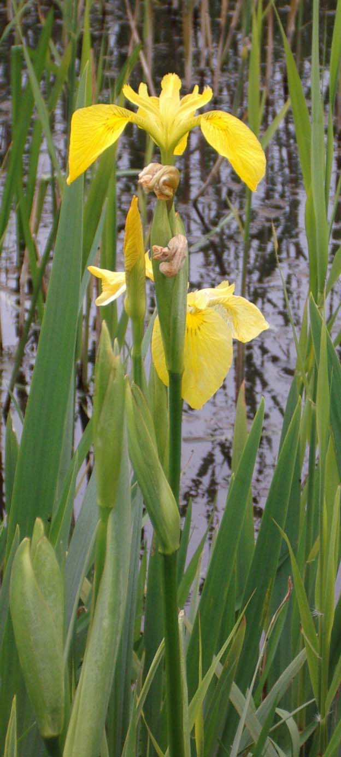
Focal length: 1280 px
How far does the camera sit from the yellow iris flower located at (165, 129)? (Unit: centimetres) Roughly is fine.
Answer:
Close to 64 cm.
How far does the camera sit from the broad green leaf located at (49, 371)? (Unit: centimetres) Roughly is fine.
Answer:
Close to 72 cm.
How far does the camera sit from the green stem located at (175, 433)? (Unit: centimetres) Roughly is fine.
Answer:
Close to 59 cm.
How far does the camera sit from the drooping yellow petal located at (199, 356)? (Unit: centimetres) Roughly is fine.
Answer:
Close to 63 cm.
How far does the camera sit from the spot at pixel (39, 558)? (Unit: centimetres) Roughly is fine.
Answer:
Close to 56 cm.
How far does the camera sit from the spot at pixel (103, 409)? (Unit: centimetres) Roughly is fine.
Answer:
Close to 57 cm.
